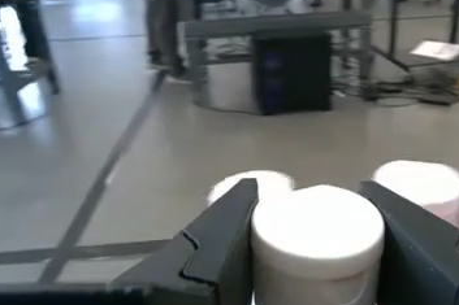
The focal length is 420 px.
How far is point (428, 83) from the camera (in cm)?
290.3
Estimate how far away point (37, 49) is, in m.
3.001
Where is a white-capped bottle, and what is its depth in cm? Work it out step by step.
Pixel: (317, 236)
Edges: (254, 266), (379, 266)
Size in the image = 379 - 254 = 125 px
Physical size ~ 2.5 cm
Depth = focal length * physical size / size in the image = 420 * 2.5 / 125 = 8.4 cm
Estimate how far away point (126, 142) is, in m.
2.378
